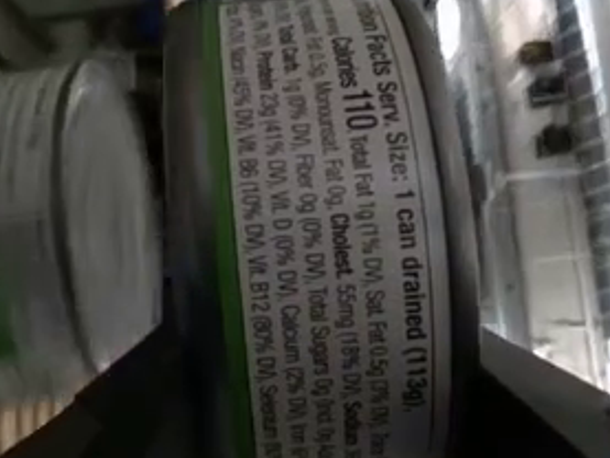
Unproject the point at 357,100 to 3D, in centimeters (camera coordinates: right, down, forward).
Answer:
(0.6, -1.6, 8.9)

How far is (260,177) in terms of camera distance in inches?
3.33

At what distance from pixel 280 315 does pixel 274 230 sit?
0.033ft

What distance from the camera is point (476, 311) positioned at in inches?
3.42

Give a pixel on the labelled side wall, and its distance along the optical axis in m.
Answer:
(307,144), 0.086 m

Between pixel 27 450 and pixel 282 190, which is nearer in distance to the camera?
pixel 27 450

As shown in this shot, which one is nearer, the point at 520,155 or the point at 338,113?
the point at 338,113

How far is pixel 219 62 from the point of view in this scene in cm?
8.9

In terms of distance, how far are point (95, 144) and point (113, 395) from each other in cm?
9.8

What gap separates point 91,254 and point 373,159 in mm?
88

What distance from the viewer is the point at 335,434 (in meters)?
0.088

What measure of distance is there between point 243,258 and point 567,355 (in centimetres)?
485.7

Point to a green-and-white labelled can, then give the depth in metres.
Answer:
(318, 256), 0.084 metres

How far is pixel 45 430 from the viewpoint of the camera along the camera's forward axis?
2.60 inches

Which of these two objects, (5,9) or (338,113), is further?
(5,9)

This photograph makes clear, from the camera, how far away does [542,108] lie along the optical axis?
15.636 ft

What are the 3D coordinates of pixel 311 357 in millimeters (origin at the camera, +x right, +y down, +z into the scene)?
(1, 15, 84)

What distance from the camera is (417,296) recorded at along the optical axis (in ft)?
0.279

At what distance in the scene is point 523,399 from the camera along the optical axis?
76 millimetres
